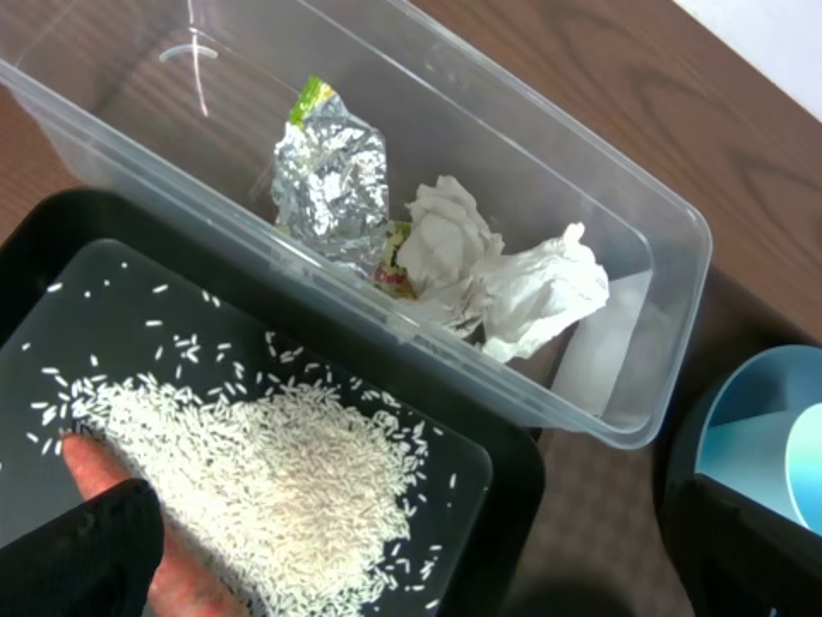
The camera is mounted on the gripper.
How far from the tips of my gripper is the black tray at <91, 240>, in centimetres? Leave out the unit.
24.3
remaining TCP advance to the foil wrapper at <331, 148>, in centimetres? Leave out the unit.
22.1
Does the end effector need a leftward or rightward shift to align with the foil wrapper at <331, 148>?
left
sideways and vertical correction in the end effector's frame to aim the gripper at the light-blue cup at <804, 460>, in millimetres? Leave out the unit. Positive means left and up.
[-225, -143]
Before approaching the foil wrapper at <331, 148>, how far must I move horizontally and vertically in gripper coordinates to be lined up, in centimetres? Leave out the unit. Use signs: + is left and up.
[4.0, 2.1]
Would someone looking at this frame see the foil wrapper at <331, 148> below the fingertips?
no
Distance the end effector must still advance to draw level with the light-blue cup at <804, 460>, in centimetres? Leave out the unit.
17.4
